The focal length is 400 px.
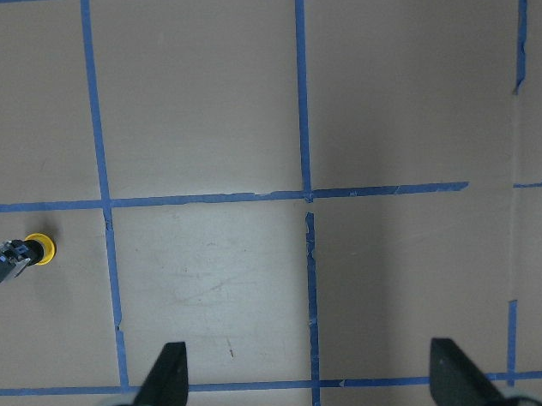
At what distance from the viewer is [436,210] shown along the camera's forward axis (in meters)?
0.463

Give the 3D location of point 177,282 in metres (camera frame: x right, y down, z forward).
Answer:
(-0.113, 0.097, 0.484)

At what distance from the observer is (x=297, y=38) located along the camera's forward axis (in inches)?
17.49

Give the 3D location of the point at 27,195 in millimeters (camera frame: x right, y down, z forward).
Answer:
(-291, -9, 477)

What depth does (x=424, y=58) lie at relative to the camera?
44.3 cm

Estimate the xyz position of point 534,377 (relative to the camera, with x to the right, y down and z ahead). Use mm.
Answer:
(327, 216, 486)

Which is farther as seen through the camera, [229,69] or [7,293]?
[7,293]

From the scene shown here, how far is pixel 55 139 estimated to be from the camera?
1.531 feet

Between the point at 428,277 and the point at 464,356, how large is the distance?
1.216 feet

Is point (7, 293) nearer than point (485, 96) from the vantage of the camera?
No

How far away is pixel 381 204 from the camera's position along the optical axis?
1.524 ft

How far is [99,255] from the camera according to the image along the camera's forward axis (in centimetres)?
48.3

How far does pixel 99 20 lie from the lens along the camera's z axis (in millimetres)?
448

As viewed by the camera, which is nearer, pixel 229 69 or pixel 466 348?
pixel 229 69

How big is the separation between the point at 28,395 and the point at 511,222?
63.6 cm

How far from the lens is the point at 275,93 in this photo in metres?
0.452

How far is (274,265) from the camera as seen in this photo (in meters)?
0.478

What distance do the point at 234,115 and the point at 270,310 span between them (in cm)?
23.8

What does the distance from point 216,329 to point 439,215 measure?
30.1cm

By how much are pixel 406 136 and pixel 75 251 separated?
41.6cm

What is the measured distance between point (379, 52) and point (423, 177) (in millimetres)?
150
